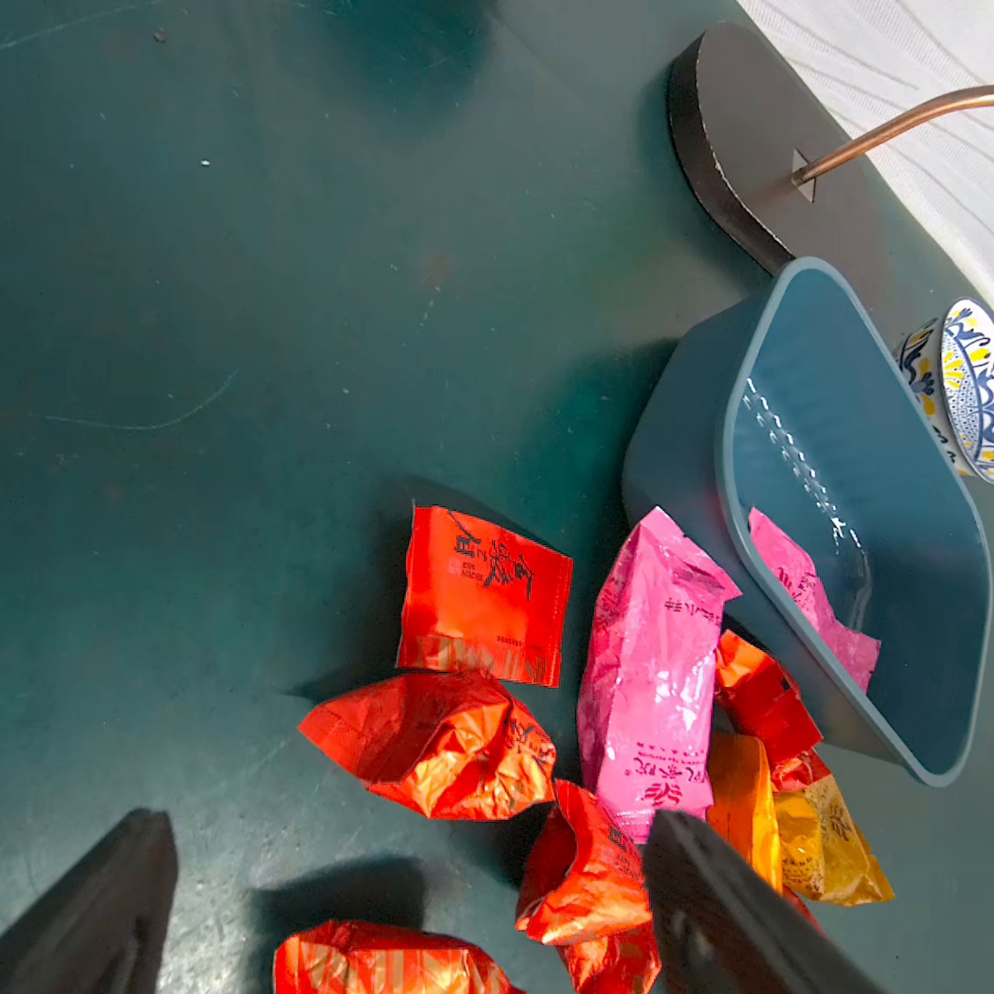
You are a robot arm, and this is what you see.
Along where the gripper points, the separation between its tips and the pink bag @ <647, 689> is 11 cm.
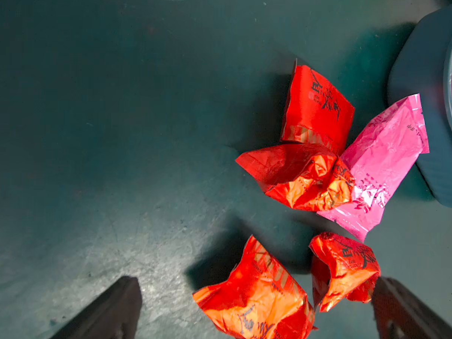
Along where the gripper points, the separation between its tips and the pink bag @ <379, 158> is 12 cm.
